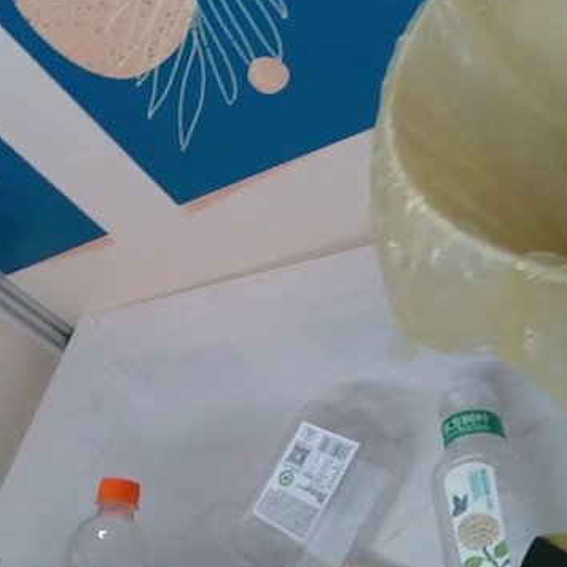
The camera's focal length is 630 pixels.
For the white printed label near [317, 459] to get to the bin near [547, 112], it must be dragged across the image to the right.
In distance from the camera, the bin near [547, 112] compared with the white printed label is closer.
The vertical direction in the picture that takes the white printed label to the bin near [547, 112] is up.
